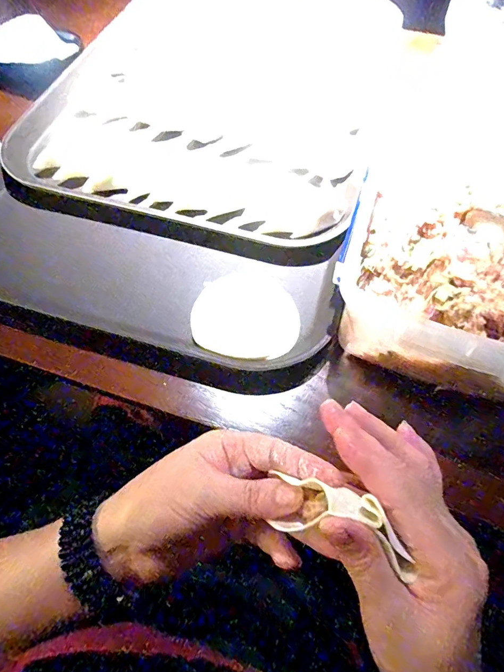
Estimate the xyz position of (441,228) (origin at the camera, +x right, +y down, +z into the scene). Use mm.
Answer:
(152, -87, 316)

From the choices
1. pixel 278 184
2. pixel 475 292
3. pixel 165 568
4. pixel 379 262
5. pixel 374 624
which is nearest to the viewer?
pixel 374 624

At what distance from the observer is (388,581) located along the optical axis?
0.186 metres

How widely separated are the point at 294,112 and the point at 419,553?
45.8 centimetres

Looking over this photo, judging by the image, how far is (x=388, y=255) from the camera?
1.045 feet

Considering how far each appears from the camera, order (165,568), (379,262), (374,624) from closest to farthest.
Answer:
(374,624), (165,568), (379,262)

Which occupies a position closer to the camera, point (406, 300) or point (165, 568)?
point (165, 568)

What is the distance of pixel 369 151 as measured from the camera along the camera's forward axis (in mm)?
424

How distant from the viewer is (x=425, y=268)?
30.2 centimetres

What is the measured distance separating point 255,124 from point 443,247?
0.267 meters

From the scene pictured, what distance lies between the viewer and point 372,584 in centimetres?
18.7

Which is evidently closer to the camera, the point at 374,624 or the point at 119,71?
the point at 374,624

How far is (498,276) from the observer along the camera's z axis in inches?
11.45

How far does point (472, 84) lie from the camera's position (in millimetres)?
461

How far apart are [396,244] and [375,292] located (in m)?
0.041

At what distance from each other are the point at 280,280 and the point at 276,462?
0.589ft

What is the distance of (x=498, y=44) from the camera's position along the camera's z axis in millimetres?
430

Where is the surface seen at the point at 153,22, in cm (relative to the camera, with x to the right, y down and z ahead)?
(-13.7, -43.8, 53.4)

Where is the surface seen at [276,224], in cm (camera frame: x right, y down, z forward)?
(2.3, -10.7, 37.4)

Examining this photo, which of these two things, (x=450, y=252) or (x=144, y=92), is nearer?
(x=450, y=252)

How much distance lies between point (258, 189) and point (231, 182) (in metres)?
0.029

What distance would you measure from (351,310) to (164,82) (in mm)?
384

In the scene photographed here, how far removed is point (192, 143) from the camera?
1.415 feet
